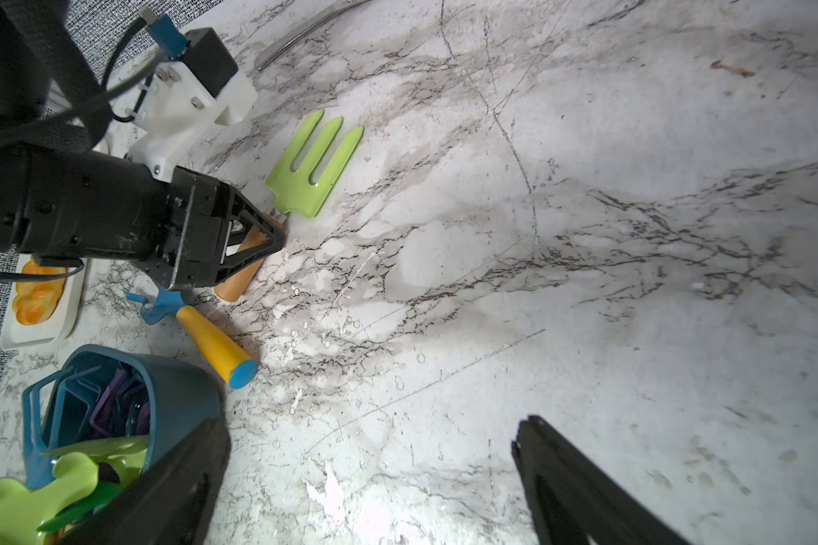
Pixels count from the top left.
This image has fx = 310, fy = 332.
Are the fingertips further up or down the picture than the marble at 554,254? Down.
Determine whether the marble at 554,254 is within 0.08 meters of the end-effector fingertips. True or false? False.
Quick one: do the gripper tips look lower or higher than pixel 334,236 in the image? Lower.
